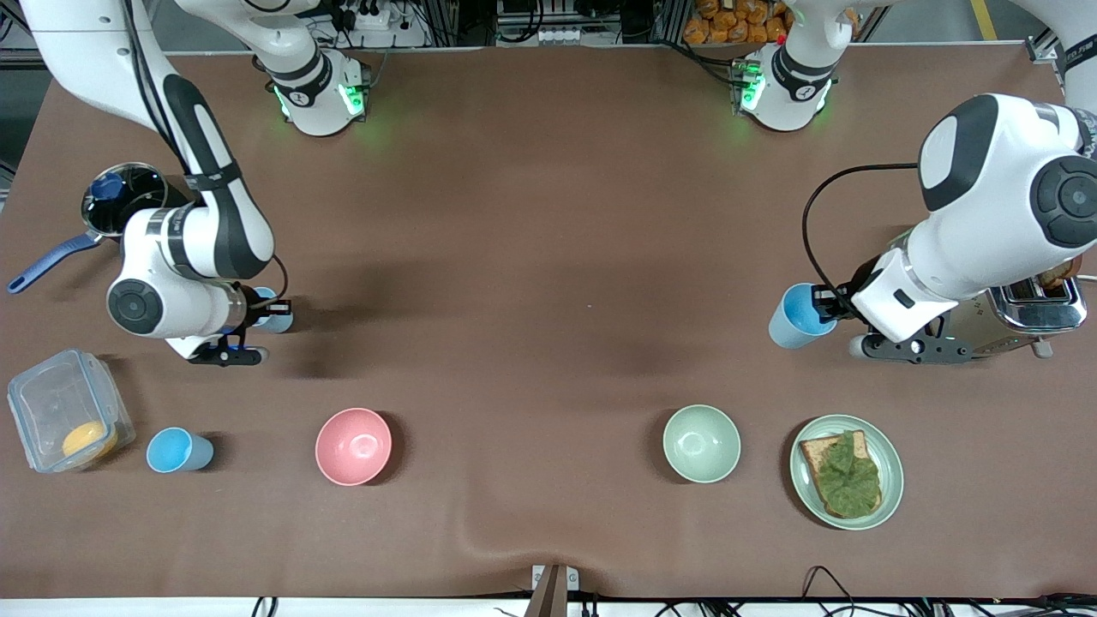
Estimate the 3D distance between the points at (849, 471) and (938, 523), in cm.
17.9
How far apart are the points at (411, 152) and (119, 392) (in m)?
0.75
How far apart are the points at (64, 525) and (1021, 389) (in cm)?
174.8
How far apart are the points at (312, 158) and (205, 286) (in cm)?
54.5
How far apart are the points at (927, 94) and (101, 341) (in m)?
1.85
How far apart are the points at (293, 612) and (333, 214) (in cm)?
76.1
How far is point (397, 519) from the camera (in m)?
1.00
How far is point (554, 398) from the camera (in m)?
1.06
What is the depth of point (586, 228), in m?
1.19
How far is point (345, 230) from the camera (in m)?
1.20
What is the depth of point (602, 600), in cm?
93.5
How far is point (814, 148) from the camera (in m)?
1.23
